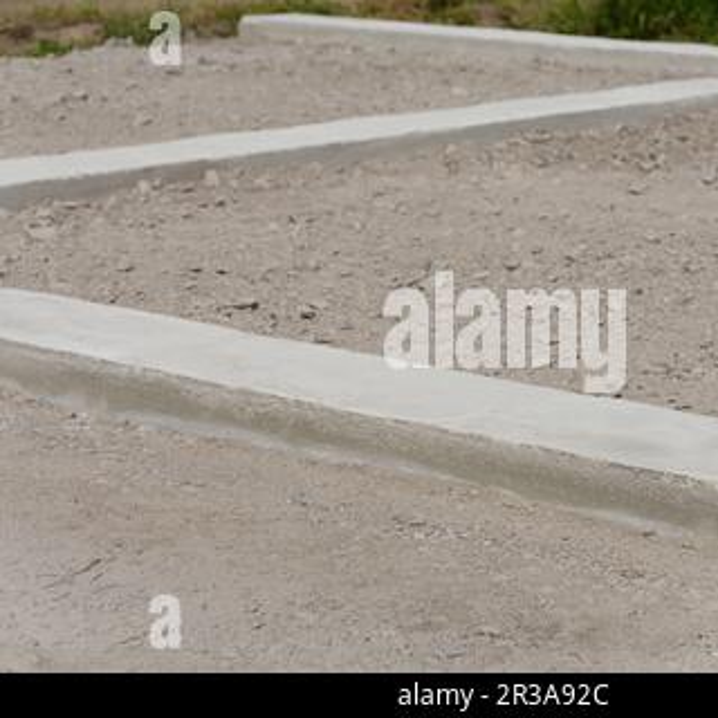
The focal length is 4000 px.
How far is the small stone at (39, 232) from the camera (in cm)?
1300.0
